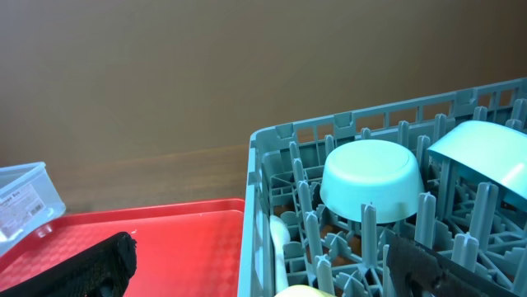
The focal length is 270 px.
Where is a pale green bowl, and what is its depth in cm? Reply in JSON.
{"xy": [370, 181], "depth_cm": 27.2}
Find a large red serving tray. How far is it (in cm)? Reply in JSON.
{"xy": [149, 240], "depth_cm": 39.8}
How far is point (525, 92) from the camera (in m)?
0.397
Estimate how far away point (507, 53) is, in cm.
50.9
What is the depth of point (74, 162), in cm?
75.0
